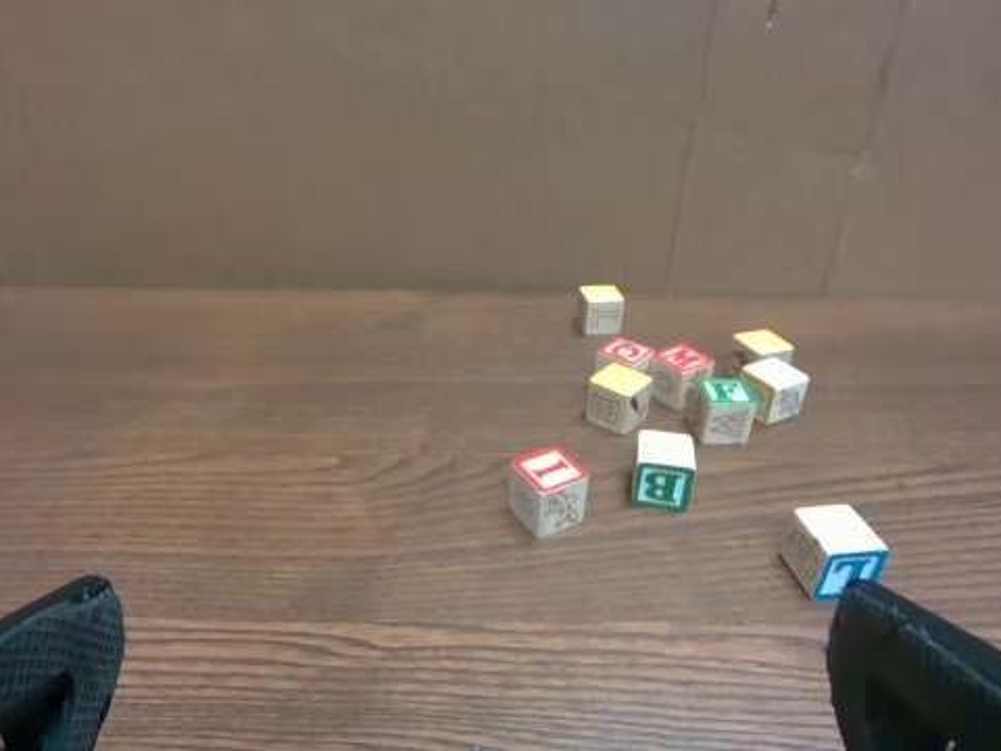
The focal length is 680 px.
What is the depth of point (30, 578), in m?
0.318
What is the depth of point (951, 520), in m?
0.360
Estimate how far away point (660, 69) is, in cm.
53.0
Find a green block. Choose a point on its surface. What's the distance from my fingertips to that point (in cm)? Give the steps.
Where the fingertips would meet: at (460, 616), depth ≈ 9.5 cm
Green block: at (662, 482), depth ≈ 35.6 cm
Ahead = object depth - fingertip depth = 35.6 - 9.5 = 26.1 cm
Right of the fingertips ≈ 10.3 cm
Down from the fingertips ≈ 2.2 cm
Total distance = sqrt(ahead^2 + right^2 + down^2) = sqrt(26.1^2 + 10.3^2 + 2.2^2) = 28.1 cm
